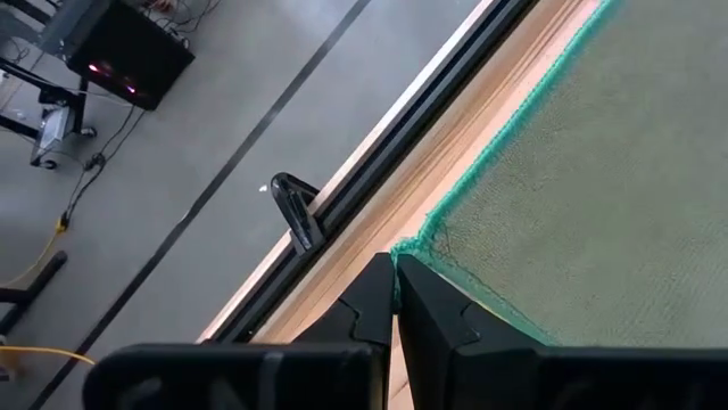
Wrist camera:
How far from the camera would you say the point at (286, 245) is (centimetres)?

30.5 cm

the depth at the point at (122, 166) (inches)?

91.7 in

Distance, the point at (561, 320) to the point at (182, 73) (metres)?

2.639 m

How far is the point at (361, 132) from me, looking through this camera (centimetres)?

144.1 cm

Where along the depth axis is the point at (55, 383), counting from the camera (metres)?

1.936 m

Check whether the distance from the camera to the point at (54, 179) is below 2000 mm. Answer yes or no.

No

